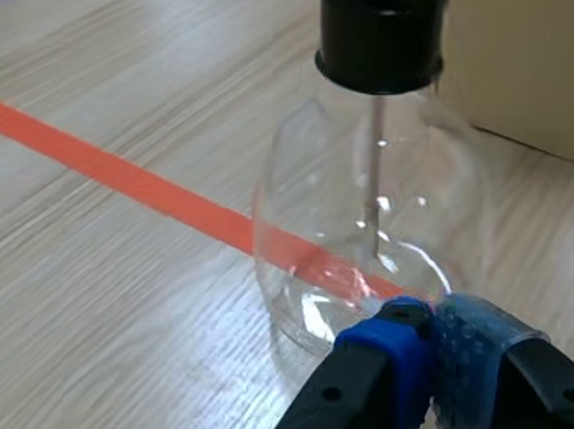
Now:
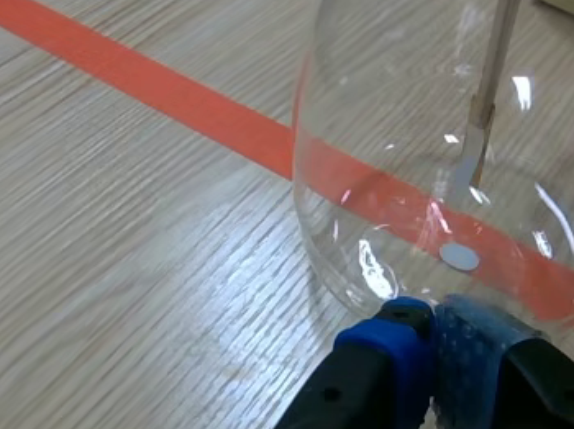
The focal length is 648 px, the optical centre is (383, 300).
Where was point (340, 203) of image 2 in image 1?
[290, 273]
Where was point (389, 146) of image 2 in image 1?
[321, 234]
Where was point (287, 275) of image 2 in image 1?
[255, 323]
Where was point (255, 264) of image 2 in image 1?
[232, 316]
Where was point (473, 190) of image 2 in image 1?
[383, 261]
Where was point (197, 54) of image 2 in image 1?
[189, 170]
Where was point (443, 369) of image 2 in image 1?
on the gripper
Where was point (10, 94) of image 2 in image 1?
[56, 204]
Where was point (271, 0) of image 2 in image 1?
[242, 126]
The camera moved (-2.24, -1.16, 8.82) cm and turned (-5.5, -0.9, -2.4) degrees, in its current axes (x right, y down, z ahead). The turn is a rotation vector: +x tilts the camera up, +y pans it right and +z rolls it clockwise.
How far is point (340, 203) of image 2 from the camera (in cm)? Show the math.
Match in image 1: (290, 273)
Lens distortion: small
Corrected for the turn = (290, 273) rotated by (5.5, 0.9, 2.4) degrees = (302, 207)
Parallax in x = 302 − 340 = -38 px
Pixels from centre = 302 − 383 = -81 px
Depth = (focal length × move right − pixels from centre × move ahead) ÷ parallax = (648 × (-2.24) − (-81) × 8.82) ÷ (-38) = (-1451.52 − (-714.42)) ÷ (-38) = -737.1 ÷ (-38) = 19.4 cm
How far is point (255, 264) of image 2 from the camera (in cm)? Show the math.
Match in image 1: (232, 316)
Lens distortion: small
Corrected for the turn = (232, 316) rotated by (5.5, 0.9, 2.4) degrees = (243, 248)
Parallax in y = 248 − 264 = -16 px
Pixels from centre = 248 − 300 = -52 px
Depth = (focal length × move down − pixels from centre × move ahead) ÷ parallax = (648 × (-1.16) − (-52) × 8.82) ÷ (-16) = (-751.68 − (-458.64)) ÷ (-16) = -293.04 ÷ (-16) = 18.3 cm
